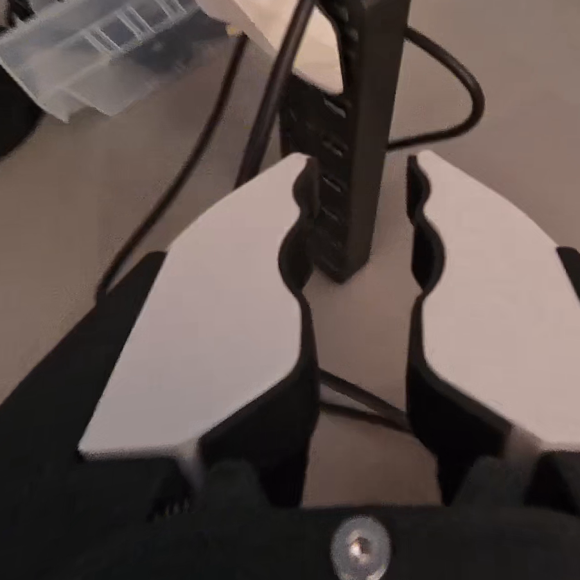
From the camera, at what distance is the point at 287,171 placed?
11.7 cm

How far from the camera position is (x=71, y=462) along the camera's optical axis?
0.235ft

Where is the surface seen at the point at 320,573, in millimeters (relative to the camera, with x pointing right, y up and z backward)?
(4, -26, -55)

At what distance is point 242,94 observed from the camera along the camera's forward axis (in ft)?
1.137

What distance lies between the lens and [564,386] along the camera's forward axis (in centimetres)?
6.9

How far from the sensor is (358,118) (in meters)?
0.177

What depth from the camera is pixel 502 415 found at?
2.65 inches

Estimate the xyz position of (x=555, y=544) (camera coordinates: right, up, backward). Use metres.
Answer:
(0.027, -0.024, -0.053)

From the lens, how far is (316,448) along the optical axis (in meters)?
0.286

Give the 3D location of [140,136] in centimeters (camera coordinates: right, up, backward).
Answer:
(-10.1, 11.1, -36.8)

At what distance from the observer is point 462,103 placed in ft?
0.951

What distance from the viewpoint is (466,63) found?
0.293 meters
